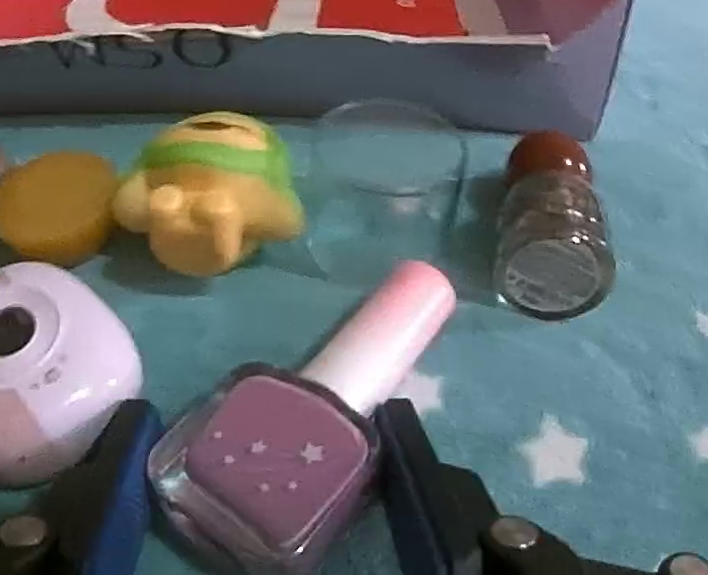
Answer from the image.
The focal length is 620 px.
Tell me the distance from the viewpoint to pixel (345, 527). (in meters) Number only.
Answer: 0.108
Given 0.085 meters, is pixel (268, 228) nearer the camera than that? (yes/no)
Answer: no
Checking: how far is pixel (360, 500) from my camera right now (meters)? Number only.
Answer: 0.107
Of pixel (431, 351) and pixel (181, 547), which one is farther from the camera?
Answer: pixel (431, 351)
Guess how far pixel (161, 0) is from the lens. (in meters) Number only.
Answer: 0.267
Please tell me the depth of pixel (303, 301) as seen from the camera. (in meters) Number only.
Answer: 0.152
